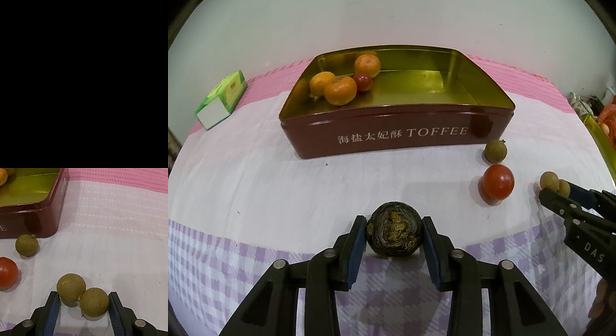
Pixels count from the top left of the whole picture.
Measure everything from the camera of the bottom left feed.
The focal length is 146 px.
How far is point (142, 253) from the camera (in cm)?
16.0
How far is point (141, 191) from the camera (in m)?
0.23
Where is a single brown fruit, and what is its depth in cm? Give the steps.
Pixel: (26, 245)
Opposite edges: (27, 234), (27, 257)
Span in the image = 257 − 234 = 23 px
Actual span ≈ 2.4 cm
Distance = focal length × actual span ÷ span in the image = 146 × 2.4 ÷ 23 = 15.2 cm
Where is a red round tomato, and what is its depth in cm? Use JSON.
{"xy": [3, 272], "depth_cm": 12.2}
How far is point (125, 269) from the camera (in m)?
0.15
